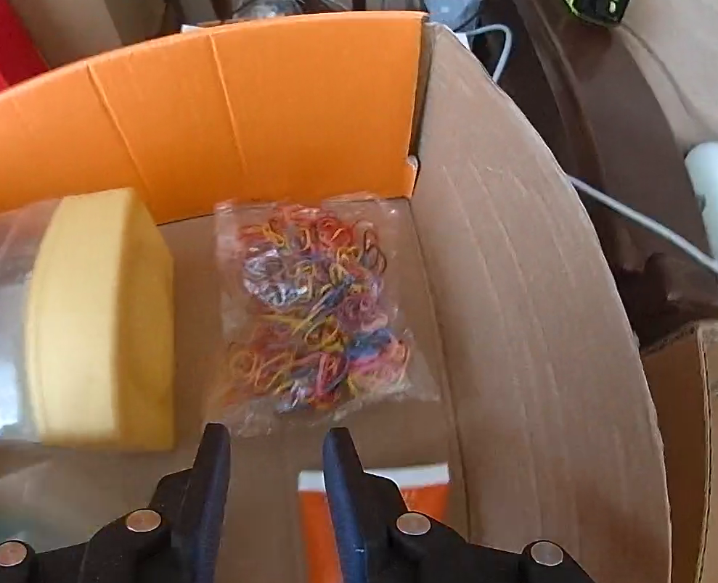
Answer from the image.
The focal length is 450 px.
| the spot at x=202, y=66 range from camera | 129 millimeters |
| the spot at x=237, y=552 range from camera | 139 millimeters |
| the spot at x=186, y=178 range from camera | 171 millimeters |
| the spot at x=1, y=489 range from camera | 134 millimeters |
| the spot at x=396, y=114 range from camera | 161 millimeters |
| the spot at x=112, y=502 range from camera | 141 millimeters |
